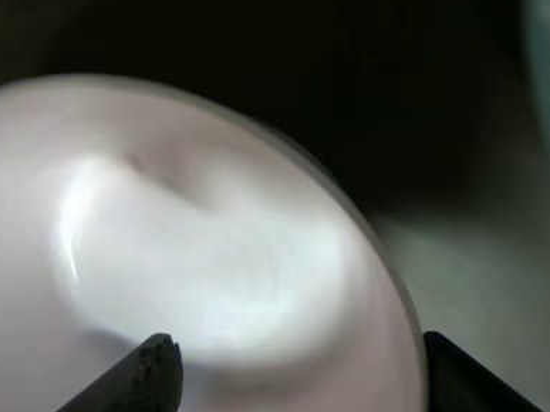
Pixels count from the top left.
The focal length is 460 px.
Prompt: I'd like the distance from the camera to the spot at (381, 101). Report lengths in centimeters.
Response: Somewhere near 11.1 cm.

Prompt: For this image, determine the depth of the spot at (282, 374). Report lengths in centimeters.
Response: About 13.0 cm from the camera.

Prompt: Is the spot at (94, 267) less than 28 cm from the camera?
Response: yes

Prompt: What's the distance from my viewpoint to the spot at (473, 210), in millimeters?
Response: That's 116 mm.

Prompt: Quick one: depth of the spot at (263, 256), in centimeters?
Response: Maybe 12.1 cm.

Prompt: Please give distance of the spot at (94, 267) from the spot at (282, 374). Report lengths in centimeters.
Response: Straight line: 6.0 cm.

